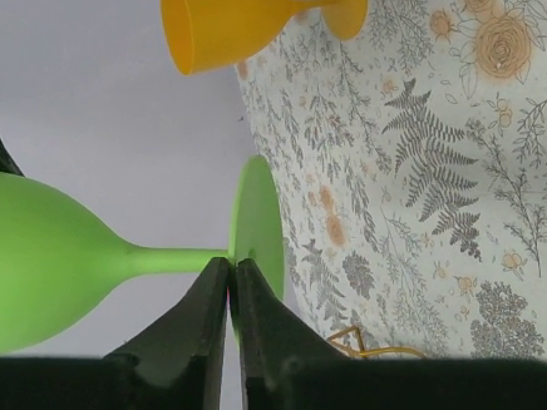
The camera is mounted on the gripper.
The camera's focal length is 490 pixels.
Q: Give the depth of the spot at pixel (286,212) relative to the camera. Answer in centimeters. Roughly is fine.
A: That's 72 cm.
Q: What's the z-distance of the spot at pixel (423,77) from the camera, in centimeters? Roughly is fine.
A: Somewhere near 40 cm.
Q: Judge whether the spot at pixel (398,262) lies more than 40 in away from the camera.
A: no
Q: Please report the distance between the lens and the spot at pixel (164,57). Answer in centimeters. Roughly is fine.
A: Roughly 73 cm from the viewpoint.
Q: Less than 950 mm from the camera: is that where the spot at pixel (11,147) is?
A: yes
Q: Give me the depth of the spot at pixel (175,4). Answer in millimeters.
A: About 420 mm from the camera.
